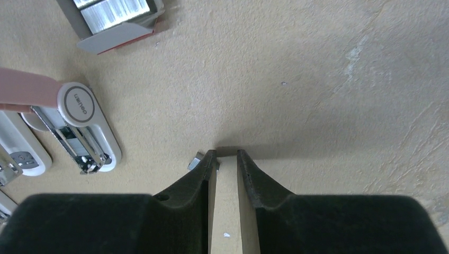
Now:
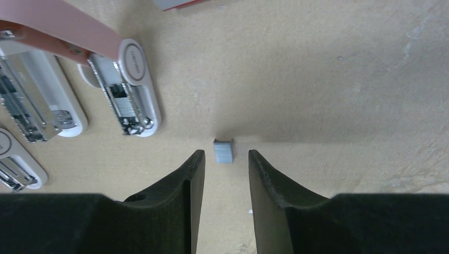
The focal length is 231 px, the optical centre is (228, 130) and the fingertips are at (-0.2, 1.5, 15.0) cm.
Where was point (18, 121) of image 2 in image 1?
out of view
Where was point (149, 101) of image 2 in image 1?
[103, 138]
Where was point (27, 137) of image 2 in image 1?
out of view
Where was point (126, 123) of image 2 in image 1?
[84, 160]
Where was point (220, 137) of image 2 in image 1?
[182, 166]
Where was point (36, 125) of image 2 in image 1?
out of view
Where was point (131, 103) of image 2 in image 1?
[81, 143]
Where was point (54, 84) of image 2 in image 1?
[10, 128]
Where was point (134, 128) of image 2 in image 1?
[92, 165]
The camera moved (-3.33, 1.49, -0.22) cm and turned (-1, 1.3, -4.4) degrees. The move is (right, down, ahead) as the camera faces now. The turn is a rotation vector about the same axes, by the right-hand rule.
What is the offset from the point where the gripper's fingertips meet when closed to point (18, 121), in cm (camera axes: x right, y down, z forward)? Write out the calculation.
In image 1: out of view, so can't triangulate
Depth ≈ 14.2 cm
Right of the camera ≈ -13.1 cm
Down from the camera ≈ -0.6 cm
From the fingertips = (right, down, depth) - fingertips = (-13.1, -0.6, 14.2) - (-0.2, 1.5, 15.0) = (-12.9, -2.1, -0.8) cm
Between the fingers? no
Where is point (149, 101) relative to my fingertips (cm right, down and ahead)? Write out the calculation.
In image 1: (103, 138)
Lens distortion: small
With the camera's turn undone = (103, 138) rotated by (1, -1.3, 4.4) degrees = (96, 124)
Parallax in x = 96 - 149 = -53 px
Pixels from centre = 96 - 228 = -132 px
Depth = (focal length × move right - pixels from centre × move ahead) / parallax = (231 × (-3.33) - (-132) × (-0.22)) / (-53) = (-769.23 - 29.04) / (-53) = -798.27 / (-53) = 15.1 cm
Right of the camera = (x - centre x) × depth / focal length = (149 - 228) × 15.1 / 231 = -5.2 cm
Down from the camera = (y - centre y) × depth / focal length = (101 - 130) × 15.1 / 231 = -1.9 cm
From the fingertips = (right, down, depth) - fingertips = (-5.2, -1.9, 15.1) - (-0.2, 1.5, 15.0) = (-5.0, -3.4, 0.1) cm
Between the fingers? no
